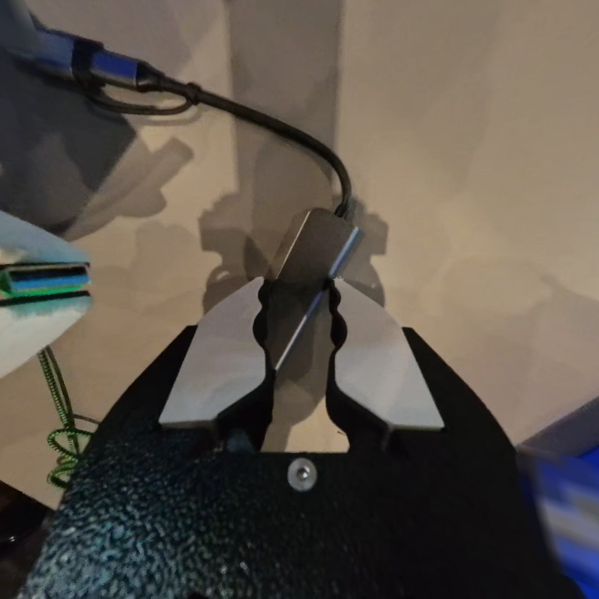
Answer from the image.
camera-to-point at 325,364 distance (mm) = 166
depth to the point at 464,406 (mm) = 67
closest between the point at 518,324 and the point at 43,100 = point at 43,100
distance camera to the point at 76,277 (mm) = 68
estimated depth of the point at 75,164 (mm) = 127
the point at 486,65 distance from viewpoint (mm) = 111
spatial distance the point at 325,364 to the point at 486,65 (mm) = 169
